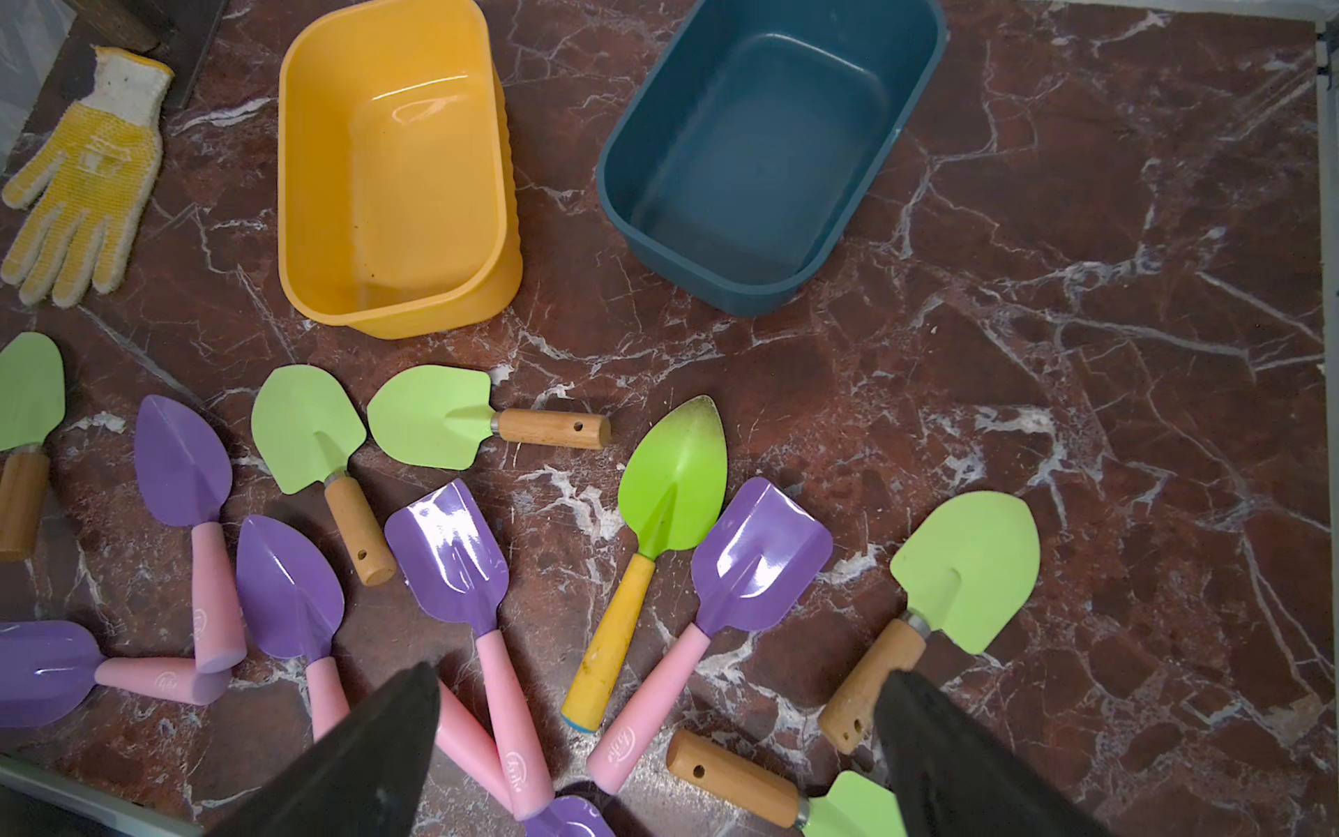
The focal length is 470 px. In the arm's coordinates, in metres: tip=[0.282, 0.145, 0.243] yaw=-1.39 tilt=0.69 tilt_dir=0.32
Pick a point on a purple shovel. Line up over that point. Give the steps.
Purple shovel: at (764, 550)
Going straight down, the gripper lands at: (696, 580)
Error right in the picture: about 0.045 m
Error up in the picture: about 0.019 m
Picture right, in the arm's axes = (cos(yaw), sin(yaw)) = (cos(-1.39), sin(-1.39)) = (0.180, -0.984)
Picture up, in the arm's axes = (-sin(yaw), cos(yaw)) = (0.984, 0.180)
Move = error right * picture right + error up * picture up = 0.045 * (0.180, -0.984) + 0.019 * (0.984, 0.180) = (0.027, -0.041) m
Target = tip + move = (0.282, 0.145) + (0.027, -0.041) = (0.309, 0.104) m
Length of the move = sqrt(0.027^2 + (-0.041)^2) = 0.049 m
Already lined up (within 0.02 m)? 0.049 >= 0.02, so no
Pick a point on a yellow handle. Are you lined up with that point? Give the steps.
Yellow handle: at (602, 664)
Going straight down, the gripper lands at: (696, 580)
Error right in the picture: about -0.058 m
Error up in the picture: about -0.045 m
Picture right, in the arm's axes = (cos(yaw), sin(yaw)) = (cos(-1.39), sin(-1.39)) = (0.180, -0.984)
Picture up, in the arm's axes = (-sin(yaw), cos(yaw)) = (0.984, 0.180)
Move = error right * picture right + error up * picture up = -0.058 * (0.180, -0.984) + (-0.045) * (0.984, 0.180) = (-0.055, 0.049) m
Target = tip + move = (0.282, 0.145) + (-0.055, 0.049) = (0.227, 0.194) m
Length of the move = sqrt((-0.055)^2 + 0.049^2) = 0.074 m
Lined up (within 0.02 m)? 0.074 >= 0.02, so no
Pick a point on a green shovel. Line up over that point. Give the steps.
Green shovel: at (964, 565)
Going straight down, the gripper lands at: (696, 580)
Error right in the picture: about 0.176 m
Error up in the picture: about 0.012 m
Picture right, in the arm's axes = (cos(yaw), sin(yaw)) = (cos(-1.39), sin(-1.39)) = (0.180, -0.984)
Picture up, in the arm's axes = (-sin(yaw), cos(yaw)) = (0.984, 0.180)
Move = error right * picture right + error up * picture up = 0.176 * (0.180, -0.984) + 0.012 * (0.984, 0.180) = (0.043, -0.171) m
Target = tip + move = (0.282, 0.145) + (0.043, -0.171) = (0.325, -0.026) m
Length of the move = sqrt(0.043^2 + (-0.171)^2) = 0.176 m
Already lined up (within 0.02 m)? 0.176 >= 0.02, so no
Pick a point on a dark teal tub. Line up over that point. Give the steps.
Dark teal tub: at (760, 126)
Going straight down, the gripper lands at: (696, 580)
Error right in the picture: about 0.055 m
Error up in the picture: about 0.331 m
Picture right, in the arm's axes = (cos(yaw), sin(yaw)) = (cos(-1.39), sin(-1.39)) = (0.180, -0.984)
Picture up, in the arm's axes = (-sin(yaw), cos(yaw)) = (0.984, 0.180)
Move = error right * picture right + error up * picture up = 0.055 * (0.180, -0.984) + 0.331 * (0.984, 0.180) = (0.336, 0.005) m
Target = tip + move = (0.282, 0.145) + (0.336, 0.005) = (0.618, 0.150) m
Length of the move = sqrt(0.336^2 + 0.005^2) = 0.336 m
Already lined up (within 0.02 m)? 0.336 >= 0.02, so no
